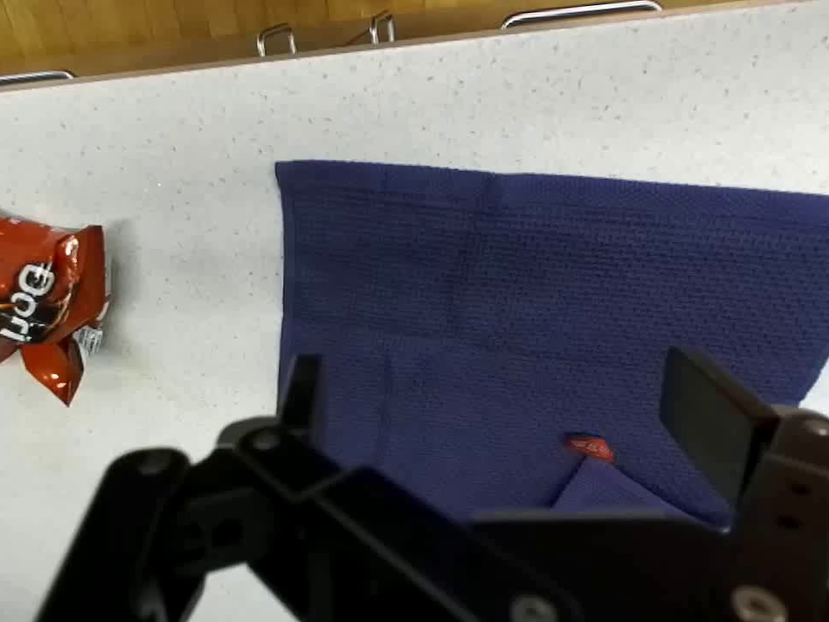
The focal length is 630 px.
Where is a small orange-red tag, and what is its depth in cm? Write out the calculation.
Pixel: (591, 446)
Edge pixels: (565, 438), (612, 452)
Apparent size = √((612 - 565)² + (452 - 438)²) = 49 px
Real size ≈ 3.3 cm
Distance from the camera = focal length · real size / apparent size = 630 · 3.3 / 49 = 42.4 cm
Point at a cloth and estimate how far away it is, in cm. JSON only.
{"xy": [495, 295], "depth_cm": 39.3}
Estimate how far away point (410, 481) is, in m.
0.481
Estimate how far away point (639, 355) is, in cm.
39.8
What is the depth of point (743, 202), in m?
0.344
